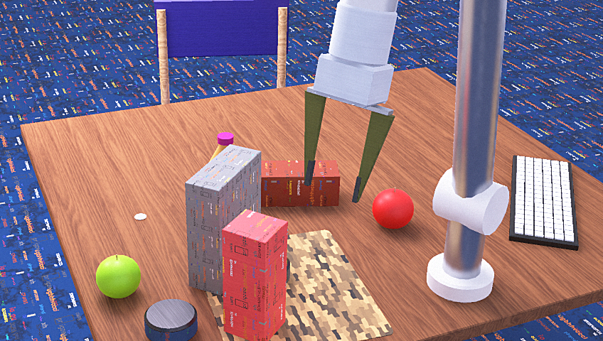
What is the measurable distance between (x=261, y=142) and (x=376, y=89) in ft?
3.293

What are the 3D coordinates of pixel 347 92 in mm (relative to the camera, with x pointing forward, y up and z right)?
(1022, 94, 55)

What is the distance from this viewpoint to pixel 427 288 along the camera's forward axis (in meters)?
1.512

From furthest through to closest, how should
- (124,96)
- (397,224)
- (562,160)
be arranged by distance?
1. (124,96)
2. (562,160)
3. (397,224)

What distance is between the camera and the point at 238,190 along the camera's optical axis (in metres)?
1.448

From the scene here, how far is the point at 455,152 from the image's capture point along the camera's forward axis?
4.516 feet

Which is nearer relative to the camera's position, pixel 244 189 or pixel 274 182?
pixel 244 189

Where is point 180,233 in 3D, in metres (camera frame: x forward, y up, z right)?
(1.648, -0.122, -0.235)

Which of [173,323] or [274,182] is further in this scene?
[274,182]

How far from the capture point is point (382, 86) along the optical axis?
3.394ft

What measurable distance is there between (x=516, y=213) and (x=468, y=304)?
0.322 m

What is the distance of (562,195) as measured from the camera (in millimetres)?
1793

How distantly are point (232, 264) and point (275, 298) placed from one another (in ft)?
0.313

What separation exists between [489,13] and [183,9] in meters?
1.583

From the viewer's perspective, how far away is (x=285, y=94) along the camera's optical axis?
2.270m

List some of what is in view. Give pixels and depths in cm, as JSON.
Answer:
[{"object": "keyboard", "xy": [542, 203], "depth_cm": 176.5}]

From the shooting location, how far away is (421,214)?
173.7 cm

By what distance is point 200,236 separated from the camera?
1.433m
